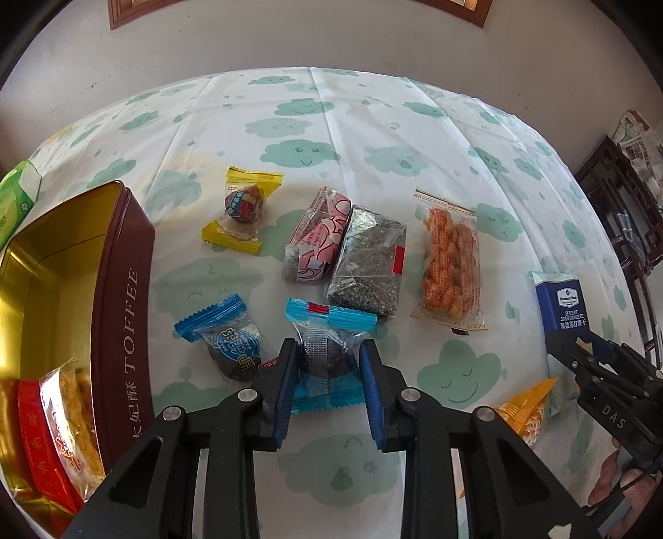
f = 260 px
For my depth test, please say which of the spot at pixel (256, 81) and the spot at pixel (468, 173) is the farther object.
the spot at pixel (256, 81)
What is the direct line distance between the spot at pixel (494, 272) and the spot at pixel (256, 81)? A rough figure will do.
~39cm
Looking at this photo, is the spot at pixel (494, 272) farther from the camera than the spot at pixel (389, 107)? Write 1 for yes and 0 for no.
0
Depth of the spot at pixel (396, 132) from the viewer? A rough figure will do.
~24cm
